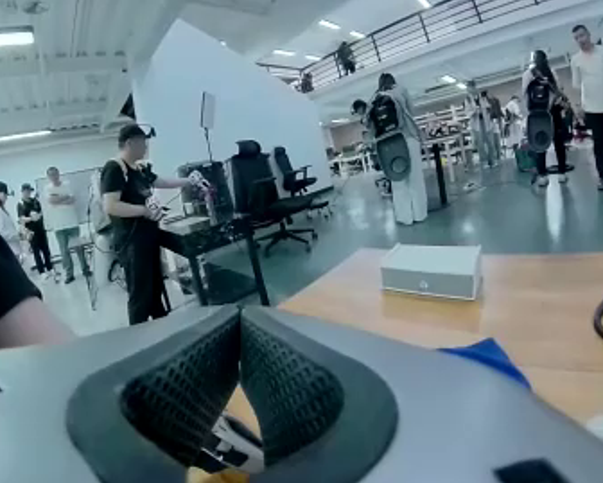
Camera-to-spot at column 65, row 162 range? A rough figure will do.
3.3 m.
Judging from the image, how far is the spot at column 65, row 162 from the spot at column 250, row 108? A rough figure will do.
3.3 m.
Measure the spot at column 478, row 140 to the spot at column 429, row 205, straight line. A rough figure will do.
2.6 m.
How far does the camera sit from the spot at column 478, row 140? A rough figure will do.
4.4 m.
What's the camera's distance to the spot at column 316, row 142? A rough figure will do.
4.8 m.
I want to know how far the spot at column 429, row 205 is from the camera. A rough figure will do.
3.1 m.
